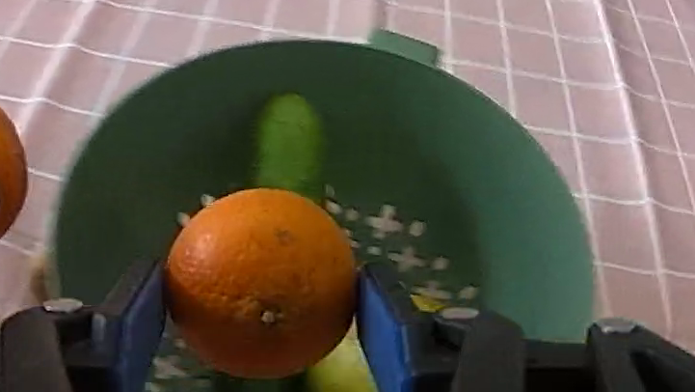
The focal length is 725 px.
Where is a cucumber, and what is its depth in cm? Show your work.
Pixel: (290, 140)
Endpoints: (255, 141), (323, 151)
Size in pixels = √((323 - 255)² + (151 - 141)²) = 69 px
Actual size ≈ 2.8 cm
Depth = focal length × actual size / size in pixels = 725 × 2.8 / 69 = 29.4 cm
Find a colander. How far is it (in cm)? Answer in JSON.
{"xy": [469, 150], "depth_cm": 29.6}
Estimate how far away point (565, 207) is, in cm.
25.1
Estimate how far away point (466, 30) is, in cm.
44.3
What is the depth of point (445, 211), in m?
0.31
